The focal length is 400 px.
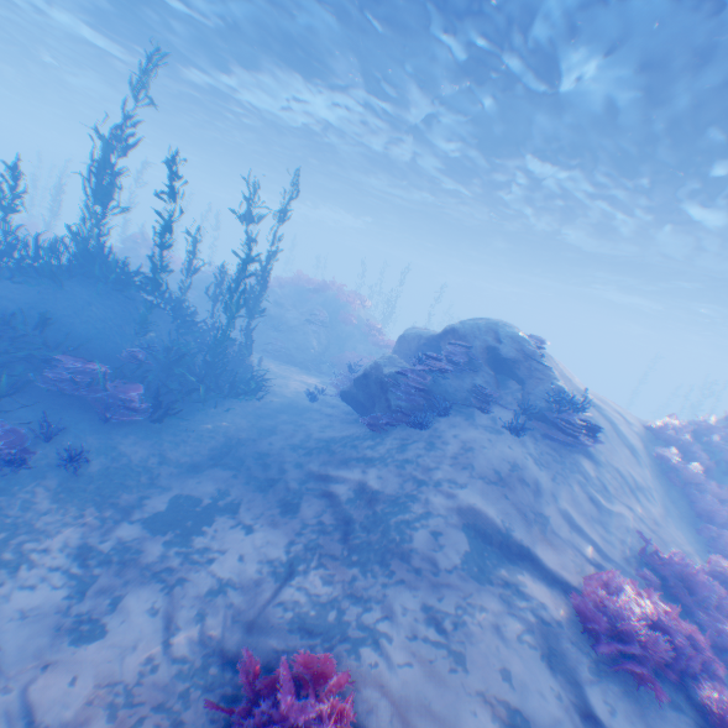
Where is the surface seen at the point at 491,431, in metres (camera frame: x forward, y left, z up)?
(9.41, -3.03, -1.62)

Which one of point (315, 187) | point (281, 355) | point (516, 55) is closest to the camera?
point (516, 55)

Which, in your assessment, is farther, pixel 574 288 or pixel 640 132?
pixel 574 288

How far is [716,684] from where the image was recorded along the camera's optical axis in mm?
5438

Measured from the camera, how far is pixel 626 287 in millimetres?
36288

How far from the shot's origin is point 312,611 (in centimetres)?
575

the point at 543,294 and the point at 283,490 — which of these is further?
the point at 543,294

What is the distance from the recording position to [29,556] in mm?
6129

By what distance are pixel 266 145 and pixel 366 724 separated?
33.6 m

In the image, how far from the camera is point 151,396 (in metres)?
10.3

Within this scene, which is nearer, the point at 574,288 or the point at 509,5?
the point at 509,5

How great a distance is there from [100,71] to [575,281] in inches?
1701

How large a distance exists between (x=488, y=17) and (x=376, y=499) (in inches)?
523

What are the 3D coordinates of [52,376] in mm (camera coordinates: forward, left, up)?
(9240, 7245, -289)

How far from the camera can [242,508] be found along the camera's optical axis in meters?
7.70

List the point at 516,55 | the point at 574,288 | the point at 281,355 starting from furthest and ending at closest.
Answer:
the point at 574,288 > the point at 281,355 > the point at 516,55

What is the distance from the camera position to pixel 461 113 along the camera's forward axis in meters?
16.4

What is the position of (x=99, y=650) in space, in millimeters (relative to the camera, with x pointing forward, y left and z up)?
(5112, 3395, -3682)

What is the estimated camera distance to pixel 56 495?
721 cm

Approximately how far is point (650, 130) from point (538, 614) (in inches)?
624

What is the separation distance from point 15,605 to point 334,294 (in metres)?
19.7

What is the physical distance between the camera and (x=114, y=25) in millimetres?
19016

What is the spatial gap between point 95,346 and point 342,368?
11.0 m
